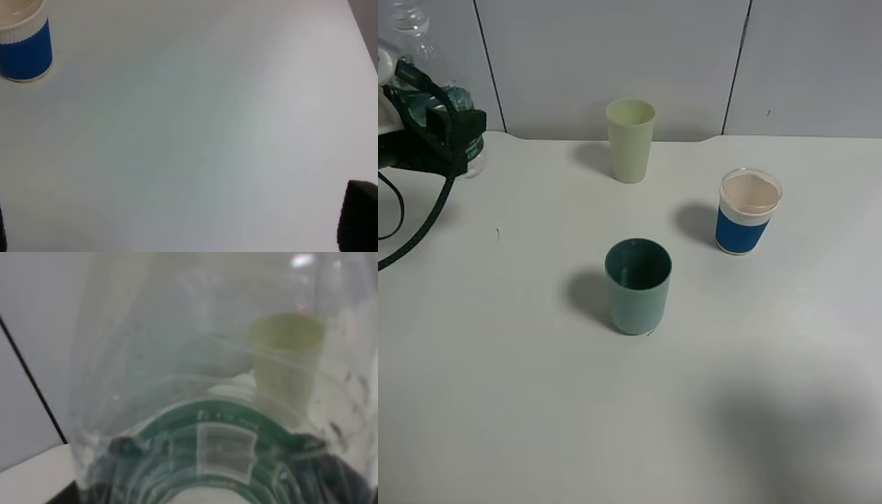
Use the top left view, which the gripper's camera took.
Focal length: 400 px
To center the blue cup at pixel (9,23) on the gripper's axis, what sideways and vertical motion is required? A rough figure will do. -> 14 centimetres to the left; 2 centimetres up
Ignoring left-right and up-down, how far ahead of the fingers along the tool axis is the blue cup at pixel (9,23)? A rough figure will do. -> approximately 27 centimetres
